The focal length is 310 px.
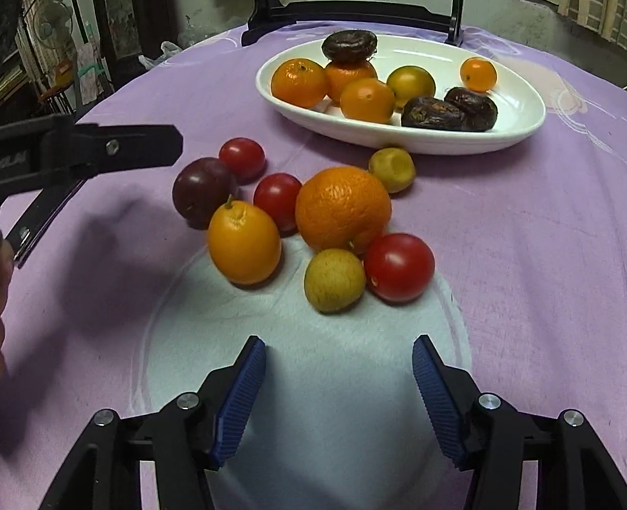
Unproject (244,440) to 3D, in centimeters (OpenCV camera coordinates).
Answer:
(-2.9, 7.4, 10.5)

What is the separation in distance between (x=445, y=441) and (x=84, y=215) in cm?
28.5

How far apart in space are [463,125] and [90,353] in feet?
0.87

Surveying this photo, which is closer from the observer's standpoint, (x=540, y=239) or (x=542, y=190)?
(x=540, y=239)

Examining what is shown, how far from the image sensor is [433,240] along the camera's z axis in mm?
151

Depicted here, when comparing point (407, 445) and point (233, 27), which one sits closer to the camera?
point (407, 445)

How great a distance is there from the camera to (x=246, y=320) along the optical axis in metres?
0.14

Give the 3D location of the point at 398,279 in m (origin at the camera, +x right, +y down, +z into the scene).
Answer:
(0.034, 0.010, 0.120)

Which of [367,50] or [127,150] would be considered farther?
[367,50]

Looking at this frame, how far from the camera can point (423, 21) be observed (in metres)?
0.34

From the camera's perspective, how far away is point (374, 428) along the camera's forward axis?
0.338 feet

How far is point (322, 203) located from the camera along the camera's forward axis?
12.7 cm

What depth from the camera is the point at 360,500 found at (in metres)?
0.09

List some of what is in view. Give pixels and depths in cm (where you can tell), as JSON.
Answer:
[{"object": "white dish", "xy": [527, 124]}, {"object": "purple cloth", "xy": [562, 249], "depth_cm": 13.7}]

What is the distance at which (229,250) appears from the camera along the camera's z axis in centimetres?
12.8

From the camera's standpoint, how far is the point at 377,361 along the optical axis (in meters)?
0.12

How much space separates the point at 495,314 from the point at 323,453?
9.8 cm

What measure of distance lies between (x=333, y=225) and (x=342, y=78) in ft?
0.48
